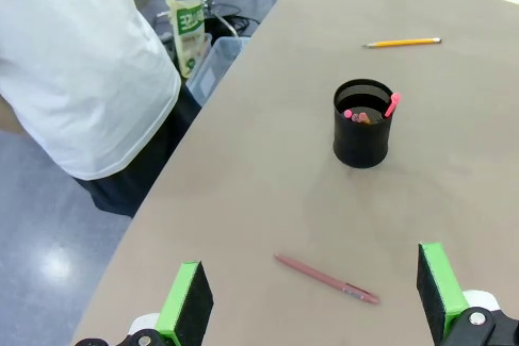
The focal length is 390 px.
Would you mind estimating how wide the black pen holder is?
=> It measures about 7.3 centimetres.
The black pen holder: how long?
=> 12.5 centimetres or so.
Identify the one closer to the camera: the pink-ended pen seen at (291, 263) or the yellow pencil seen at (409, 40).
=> The closer one is the pink-ended pen.
